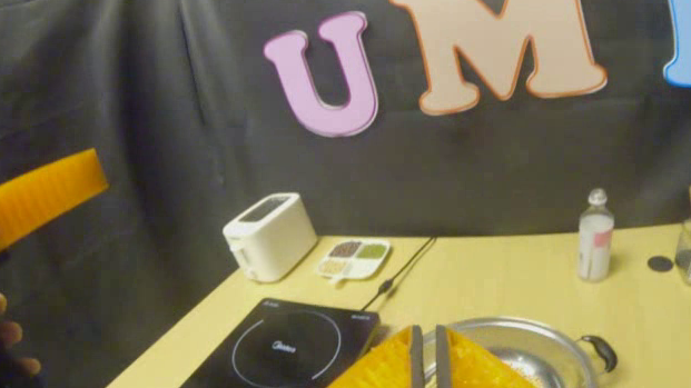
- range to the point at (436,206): 80.2 cm
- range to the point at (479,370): 9.8 cm
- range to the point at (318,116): 81.0 cm
